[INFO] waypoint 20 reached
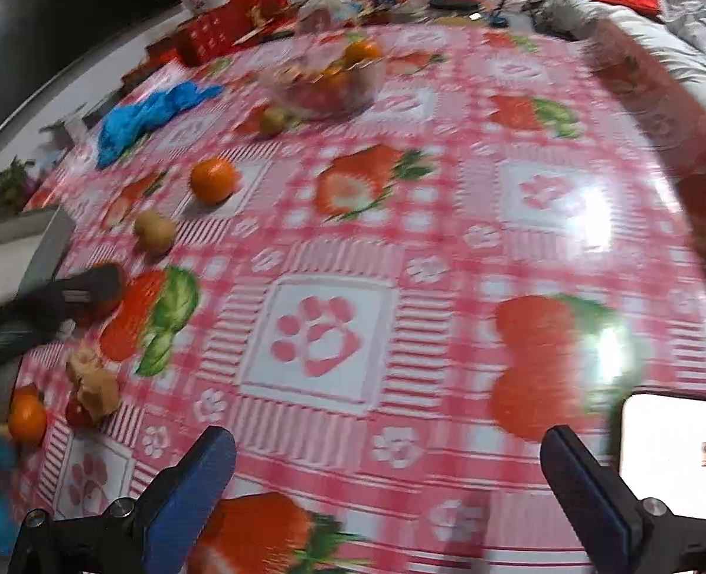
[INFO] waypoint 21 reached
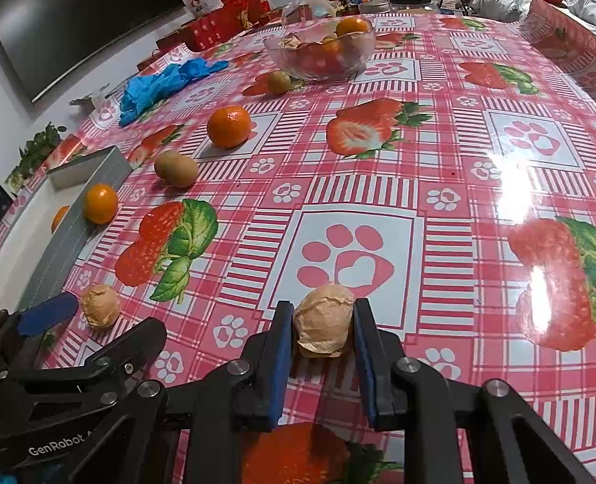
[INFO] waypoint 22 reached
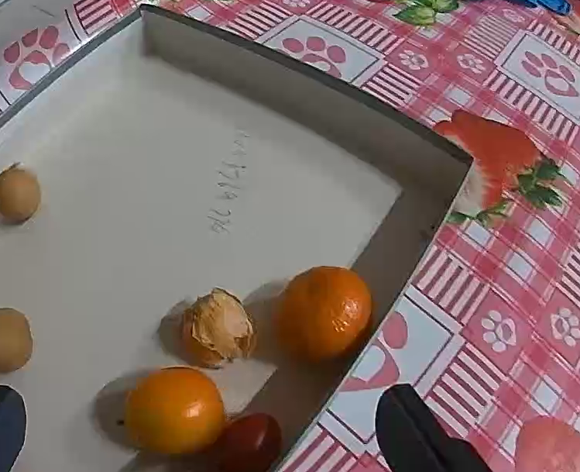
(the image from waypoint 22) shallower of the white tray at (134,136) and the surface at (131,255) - the surface at (131,255)
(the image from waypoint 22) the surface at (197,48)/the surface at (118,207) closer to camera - the surface at (118,207)
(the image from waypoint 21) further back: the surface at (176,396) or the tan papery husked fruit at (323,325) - the tan papery husked fruit at (323,325)
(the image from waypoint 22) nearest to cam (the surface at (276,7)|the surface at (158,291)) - the surface at (158,291)
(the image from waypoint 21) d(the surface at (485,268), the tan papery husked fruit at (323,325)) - 3.2 inches
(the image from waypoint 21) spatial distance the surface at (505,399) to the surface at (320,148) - 7.6 inches
